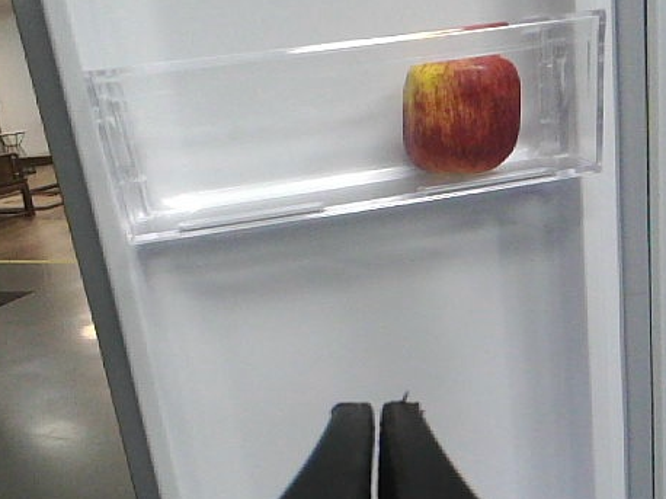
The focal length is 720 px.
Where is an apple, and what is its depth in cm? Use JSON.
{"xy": [461, 105], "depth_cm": 41.2}
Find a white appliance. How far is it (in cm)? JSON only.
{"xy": [514, 294], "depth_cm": 51.3}
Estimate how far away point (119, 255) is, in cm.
41.6
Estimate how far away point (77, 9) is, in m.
0.378
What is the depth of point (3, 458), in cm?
238.8
